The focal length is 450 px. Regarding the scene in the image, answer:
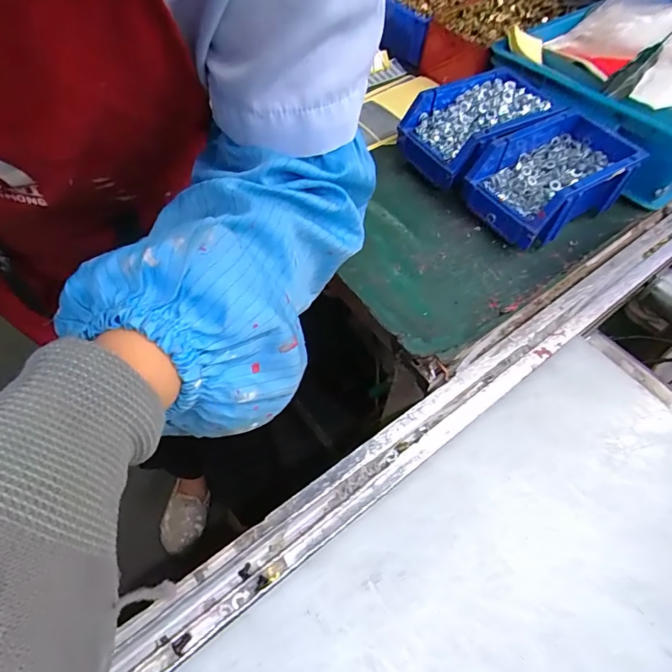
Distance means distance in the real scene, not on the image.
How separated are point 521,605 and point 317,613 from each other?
5.46 inches

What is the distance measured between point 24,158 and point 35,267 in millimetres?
227

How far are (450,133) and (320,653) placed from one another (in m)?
0.50

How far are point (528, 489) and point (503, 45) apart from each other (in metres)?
0.54

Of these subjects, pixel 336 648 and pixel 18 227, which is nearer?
pixel 336 648

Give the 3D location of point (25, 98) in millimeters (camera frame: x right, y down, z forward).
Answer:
(-141, -108, 202)

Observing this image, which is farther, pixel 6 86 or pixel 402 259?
pixel 402 259

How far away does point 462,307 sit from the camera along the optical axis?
40.7cm

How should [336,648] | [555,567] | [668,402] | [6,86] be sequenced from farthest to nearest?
[668,402] > [555,567] > [336,648] > [6,86]

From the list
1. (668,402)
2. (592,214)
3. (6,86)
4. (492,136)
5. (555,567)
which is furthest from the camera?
(592,214)

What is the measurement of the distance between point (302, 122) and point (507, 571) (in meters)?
0.32

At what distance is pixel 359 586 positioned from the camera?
0.30 m

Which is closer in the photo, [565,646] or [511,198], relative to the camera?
[565,646]

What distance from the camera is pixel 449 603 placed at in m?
0.30

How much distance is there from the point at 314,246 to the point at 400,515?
209 mm

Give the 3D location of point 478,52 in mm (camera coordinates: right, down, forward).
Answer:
(188, -373, 587)

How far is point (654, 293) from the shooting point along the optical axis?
1.743 feet

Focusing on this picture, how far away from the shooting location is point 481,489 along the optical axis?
34.4cm

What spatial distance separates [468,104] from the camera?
0.52 m

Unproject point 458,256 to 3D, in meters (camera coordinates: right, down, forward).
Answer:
(0.126, -0.082, 0.458)

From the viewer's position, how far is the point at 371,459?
1.196 feet

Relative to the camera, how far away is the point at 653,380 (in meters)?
0.42

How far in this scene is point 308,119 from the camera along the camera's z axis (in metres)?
0.22
